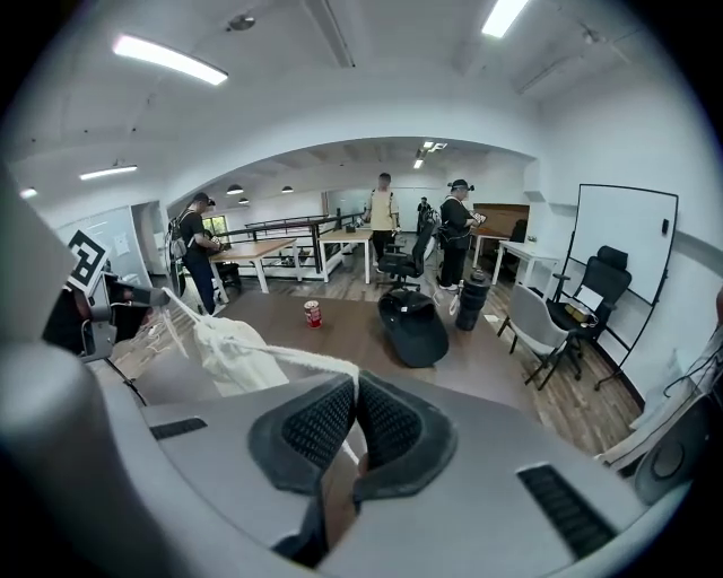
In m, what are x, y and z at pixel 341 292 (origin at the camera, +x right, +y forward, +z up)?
(-0.267, 2.411, -0.109)

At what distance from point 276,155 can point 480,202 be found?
15.180ft

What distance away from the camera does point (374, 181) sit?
4.64 meters

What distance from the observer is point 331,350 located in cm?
49.4

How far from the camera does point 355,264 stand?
3516 millimetres

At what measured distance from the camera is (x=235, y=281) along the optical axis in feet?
8.65

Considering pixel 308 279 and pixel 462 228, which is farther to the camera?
pixel 308 279

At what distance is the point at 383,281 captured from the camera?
2703 mm

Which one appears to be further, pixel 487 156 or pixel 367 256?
pixel 487 156

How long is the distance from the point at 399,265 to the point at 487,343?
160.5 centimetres

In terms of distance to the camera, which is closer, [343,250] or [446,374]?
[446,374]

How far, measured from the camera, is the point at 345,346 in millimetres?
513

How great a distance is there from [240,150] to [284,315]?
3276mm

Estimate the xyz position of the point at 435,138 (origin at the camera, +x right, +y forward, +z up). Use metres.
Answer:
(0.990, 1.717, 1.942)

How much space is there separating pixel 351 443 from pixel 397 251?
2339 millimetres

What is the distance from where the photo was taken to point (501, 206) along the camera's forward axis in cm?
288.5

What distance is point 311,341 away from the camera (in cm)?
53.1
